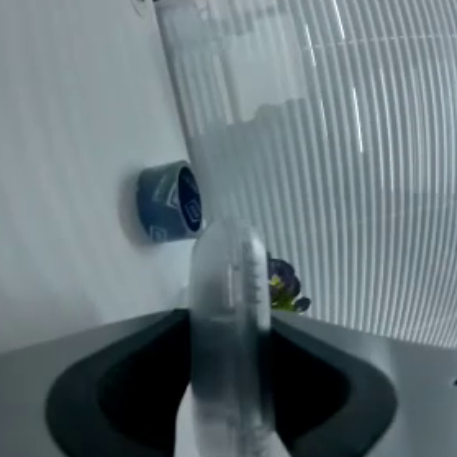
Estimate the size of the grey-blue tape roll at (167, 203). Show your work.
Physical span ~ 8.5 cm
Edge pixels: (162, 166), (174, 241)
Span in the image = sqrt((174 - 162)**2 + (241 - 166)**2) = 76 px
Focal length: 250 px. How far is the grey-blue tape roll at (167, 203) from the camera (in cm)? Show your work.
Depth = focal length * physical span / span in the image = 250 * 8.5 / 76 = 28.0 cm
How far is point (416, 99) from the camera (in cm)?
37.1
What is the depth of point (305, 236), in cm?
48.9
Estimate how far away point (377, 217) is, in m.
0.45
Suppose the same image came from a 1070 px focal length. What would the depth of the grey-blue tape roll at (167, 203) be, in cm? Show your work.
Depth = focal length * physical span / span in the image = 1070 * 8.5 / 76 = 119.7 cm
